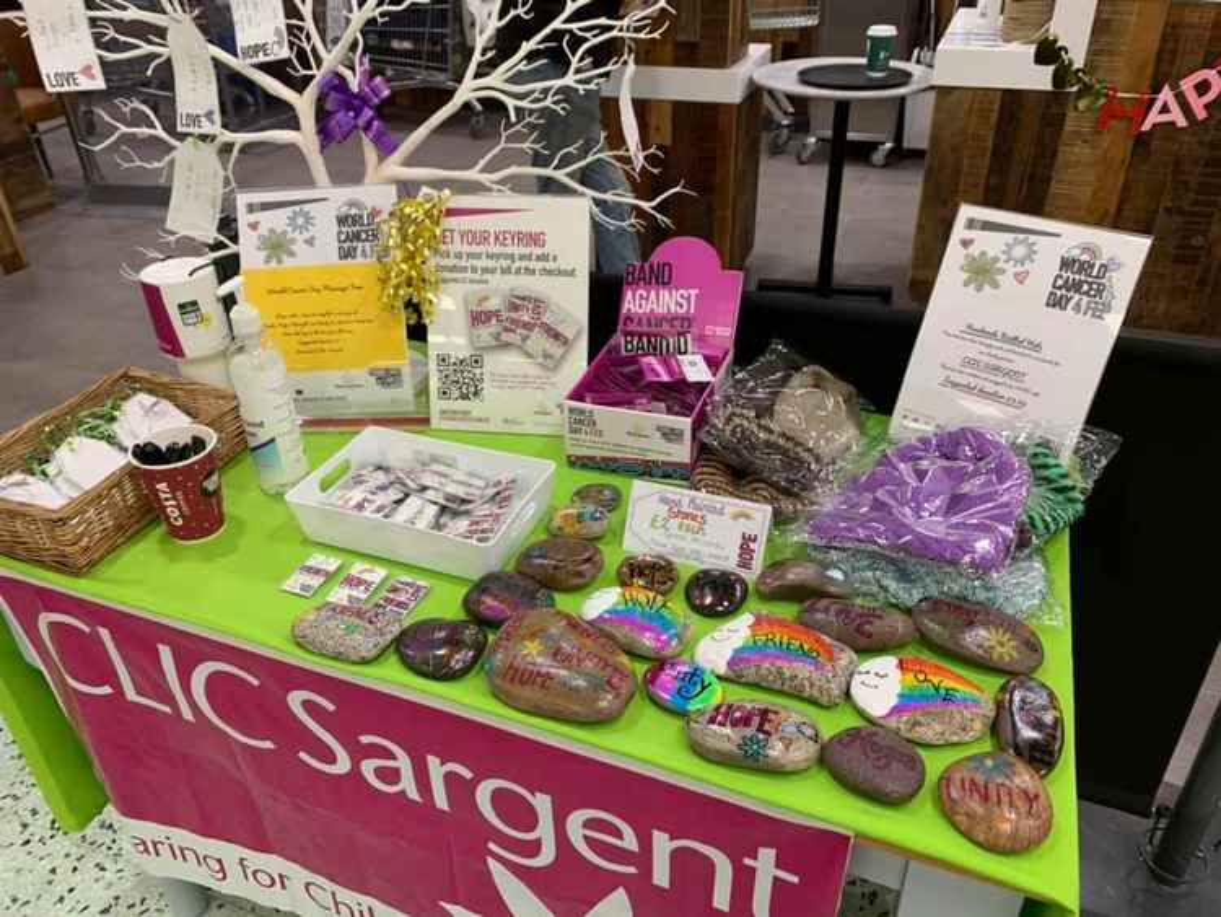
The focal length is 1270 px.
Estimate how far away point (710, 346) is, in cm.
138.1
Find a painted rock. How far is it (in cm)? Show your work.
Location: (778, 657)
Endpoints: (700, 640), (850, 675)
Size in the image = √((850 − 700)² + (675 − 640)²) = 154 px
True size ≈ 13.1 cm
Distance = focal length × true size ÷ size in the image = 1270 × 13.1 ÷ 154 = 108.0 cm
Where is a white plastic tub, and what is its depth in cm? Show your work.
Location: (412, 538)
Endpoints: (285, 499), (549, 505)
Size in the image = √((549 − 285)² + (505 − 499)²) = 264 px
True size ≈ 25.4 cm
Distance = focal length × true size ÷ size in the image = 1270 × 25.4 ÷ 264 = 122.2 cm
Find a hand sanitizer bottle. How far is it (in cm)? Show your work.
Location: (264, 398)
Endpoints: (233, 279), (287, 491)
Size in the image = √((287 − 233)² + (491 − 279)²) = 219 px
True size ≈ 21.7 cm
Distance = focal length × true size ÷ size in the image = 1270 × 21.7 ÷ 219 = 125.8 cm
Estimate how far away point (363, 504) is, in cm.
123.6
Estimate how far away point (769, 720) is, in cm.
103.0
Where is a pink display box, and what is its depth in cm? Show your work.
Location: (668, 331)
Endpoints: (616, 471), (707, 243)
Size in the image = √((707 − 616)² + (471 − 243)²) = 245 px
True size ≈ 26.2 cm
Distance = focal length × true size ÷ size in the image = 1270 × 26.2 ÷ 245 = 135.8 cm
